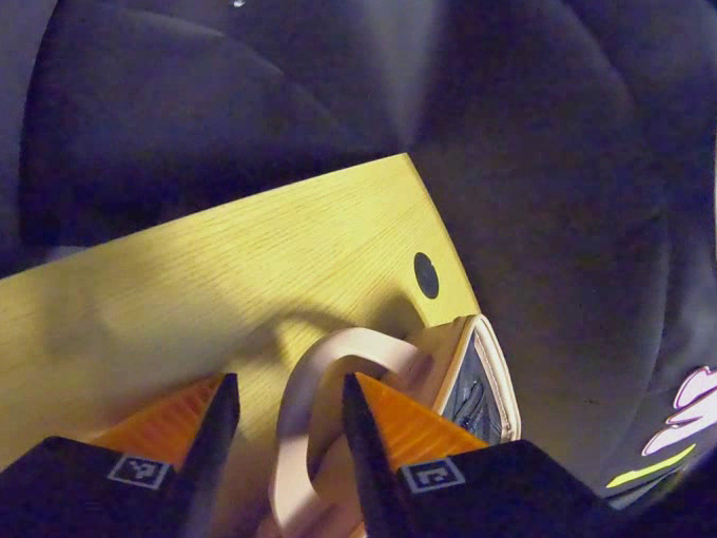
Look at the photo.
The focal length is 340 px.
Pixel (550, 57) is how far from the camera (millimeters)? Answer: 211 millimeters from the camera.
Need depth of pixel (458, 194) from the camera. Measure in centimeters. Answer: 38.6 centimeters, roughly.
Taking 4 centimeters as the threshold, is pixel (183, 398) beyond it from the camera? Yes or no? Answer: yes
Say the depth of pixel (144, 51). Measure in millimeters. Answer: I'd say 202 millimeters.
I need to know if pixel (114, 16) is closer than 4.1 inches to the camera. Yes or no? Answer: no
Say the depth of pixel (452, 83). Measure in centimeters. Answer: I'd estimate 29.6 centimeters.
